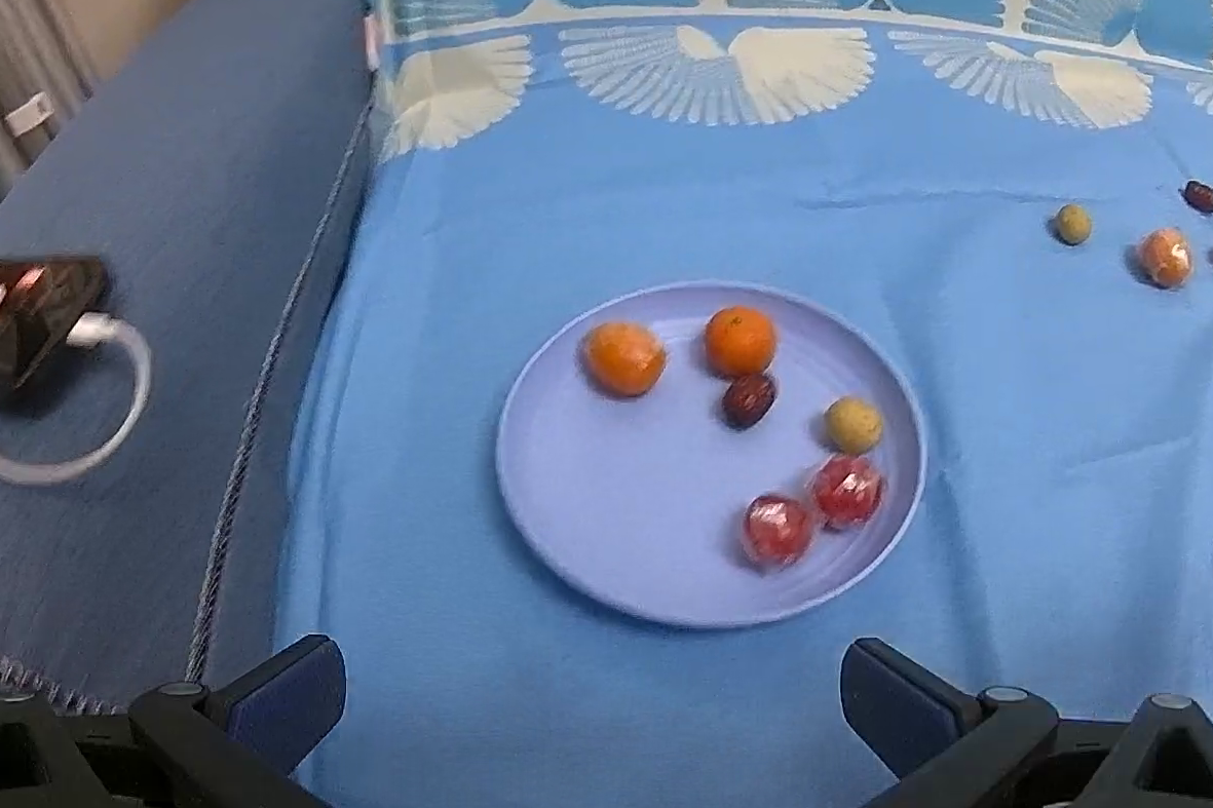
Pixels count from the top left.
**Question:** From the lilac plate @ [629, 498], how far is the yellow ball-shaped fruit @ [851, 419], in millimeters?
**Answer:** 111 millimeters

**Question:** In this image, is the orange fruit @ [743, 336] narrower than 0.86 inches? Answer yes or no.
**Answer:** No

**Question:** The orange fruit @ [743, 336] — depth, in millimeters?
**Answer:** 376 millimeters

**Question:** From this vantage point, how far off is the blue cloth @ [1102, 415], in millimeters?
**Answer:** 349 millimeters

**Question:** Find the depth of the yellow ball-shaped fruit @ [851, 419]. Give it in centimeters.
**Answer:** 34.5 centimeters

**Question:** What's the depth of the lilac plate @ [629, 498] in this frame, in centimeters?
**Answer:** 35.3 centimeters

